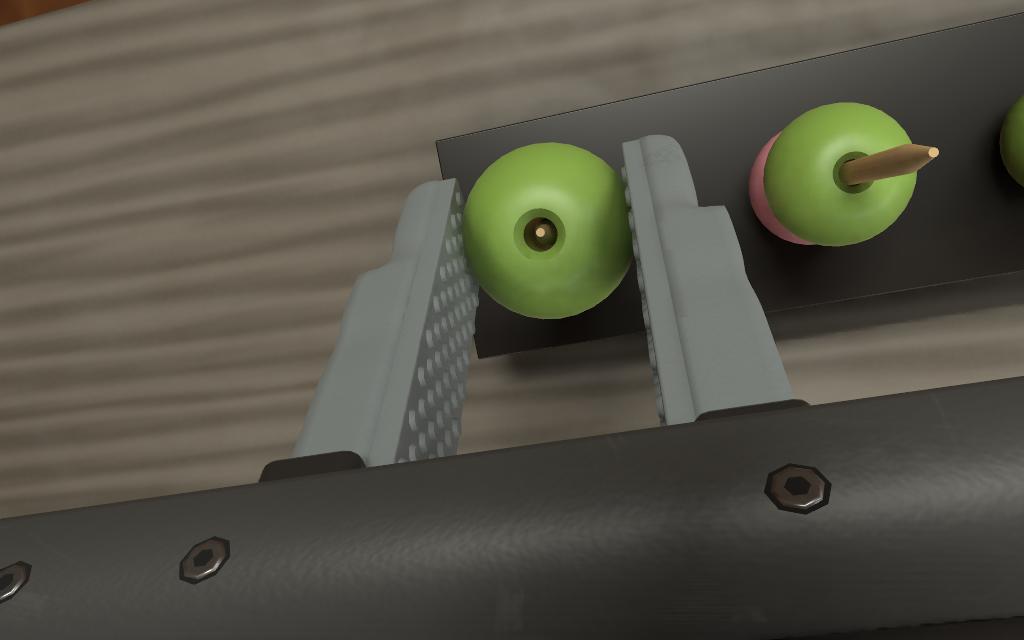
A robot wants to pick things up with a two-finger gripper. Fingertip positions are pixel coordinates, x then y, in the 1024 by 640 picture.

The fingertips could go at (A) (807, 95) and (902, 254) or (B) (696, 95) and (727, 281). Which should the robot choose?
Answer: A

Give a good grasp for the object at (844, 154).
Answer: [[797, 279], [952, 41]]

